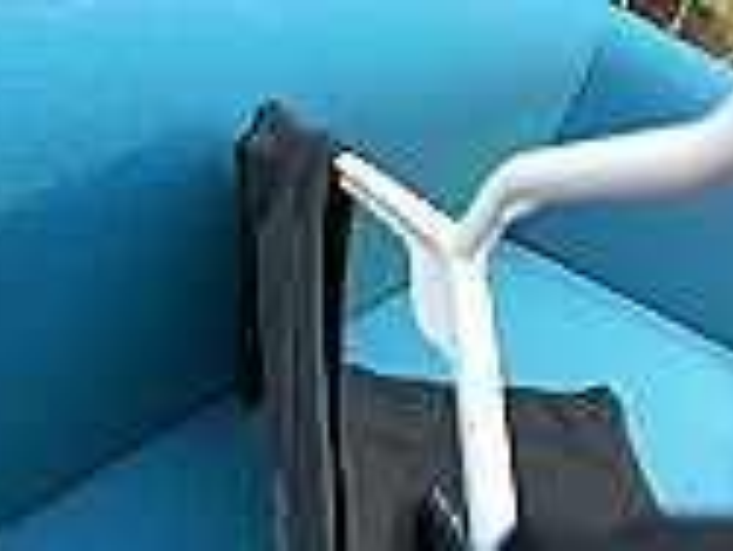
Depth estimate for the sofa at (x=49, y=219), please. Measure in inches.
around 10.6 inches
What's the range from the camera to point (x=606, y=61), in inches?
around 28.9 inches
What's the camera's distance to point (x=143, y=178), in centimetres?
around 30.2 centimetres
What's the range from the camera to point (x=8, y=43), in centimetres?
around 22.7 centimetres
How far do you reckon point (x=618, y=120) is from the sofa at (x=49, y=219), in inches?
around 29.4 inches
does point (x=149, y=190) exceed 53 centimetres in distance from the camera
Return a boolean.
false
